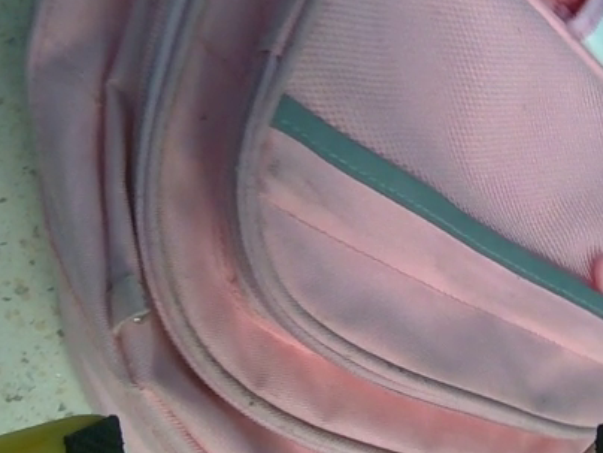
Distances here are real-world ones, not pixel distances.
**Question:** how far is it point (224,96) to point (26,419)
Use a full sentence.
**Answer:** The actual distance between point (224,96) and point (26,419) is close to 13.5 cm.

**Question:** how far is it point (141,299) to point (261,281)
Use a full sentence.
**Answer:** The actual distance between point (141,299) and point (261,281) is close to 3.4 cm.

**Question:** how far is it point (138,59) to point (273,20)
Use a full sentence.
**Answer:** The actual distance between point (138,59) and point (273,20) is close to 4.2 cm.

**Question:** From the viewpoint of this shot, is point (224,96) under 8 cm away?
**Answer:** Nope

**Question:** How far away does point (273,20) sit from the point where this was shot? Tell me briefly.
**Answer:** From the lens, point (273,20) is about 16.6 cm away.

